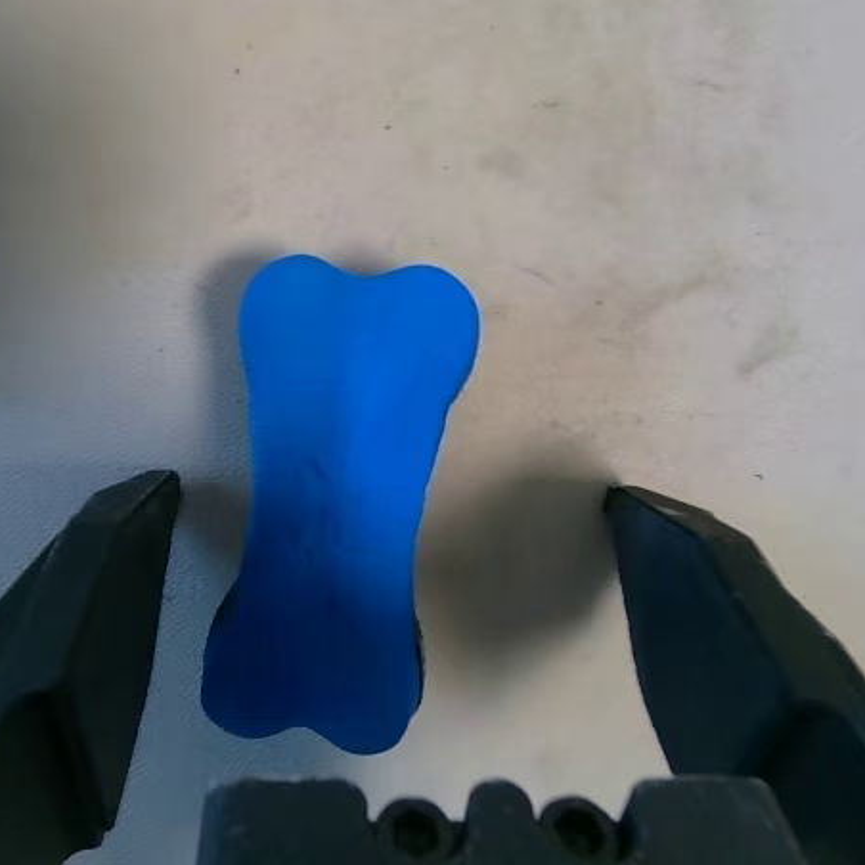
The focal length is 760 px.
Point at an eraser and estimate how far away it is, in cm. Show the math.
Position in the image: (337, 519)
Edge pixels: (317, 733), (364, 274)
Span in the image = √((364 − 317)² + (733 − 274)²) = 461 px
True span ≈ 7.0 cm
Distance = focal length × true span ÷ span in the image = 760 × 7.0 ÷ 461 = 11.5 cm
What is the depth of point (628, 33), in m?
0.118
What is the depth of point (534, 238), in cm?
12.3
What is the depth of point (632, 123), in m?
0.120
